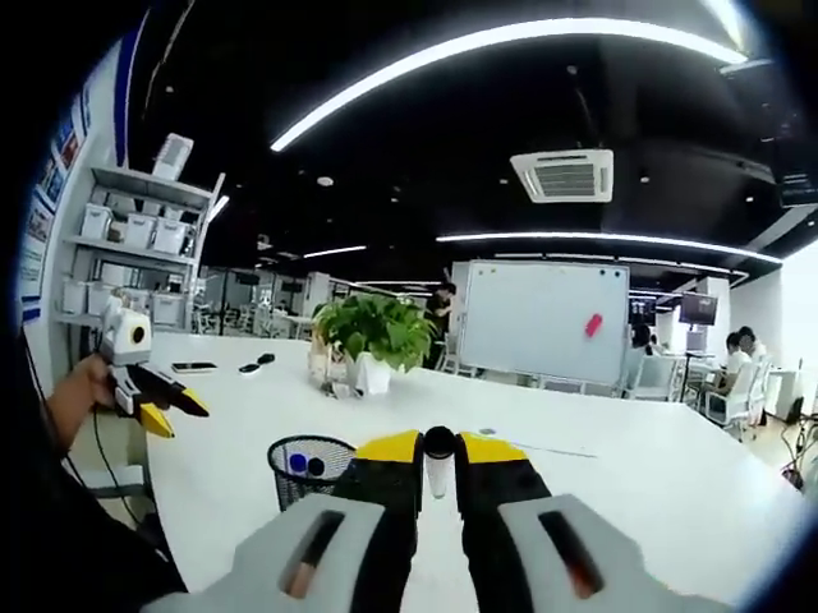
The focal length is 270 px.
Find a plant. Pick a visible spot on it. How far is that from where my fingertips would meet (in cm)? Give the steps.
Where the fingertips would meet: at (451, 422), depth ≈ 12.8 cm
Plant: at (385, 326), depth ≈ 73.2 cm
Ahead = object depth - fingertip depth = 73.2 - 12.8 = 60.4 cm
Right of the fingertips ≈ -13.0 cm
Down from the fingertips ≈ -1.7 cm
Total distance = √(ahead² + right² + down²) = √(60.4² + (-13.0)² + (-1.7)²) = 61.8 cm
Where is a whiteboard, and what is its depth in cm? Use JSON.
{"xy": [529, 309], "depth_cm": 135.1}
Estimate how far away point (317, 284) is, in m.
5.505
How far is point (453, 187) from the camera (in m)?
3.082
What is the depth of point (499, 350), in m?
1.422
